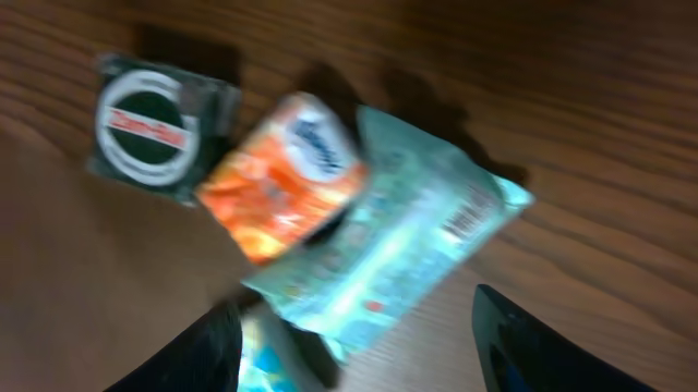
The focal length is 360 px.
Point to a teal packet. <394, 250>
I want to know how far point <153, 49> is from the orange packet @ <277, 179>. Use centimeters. 10.8 centimetres
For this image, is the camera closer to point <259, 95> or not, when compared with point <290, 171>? no
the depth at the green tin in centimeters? 17.0 centimetres
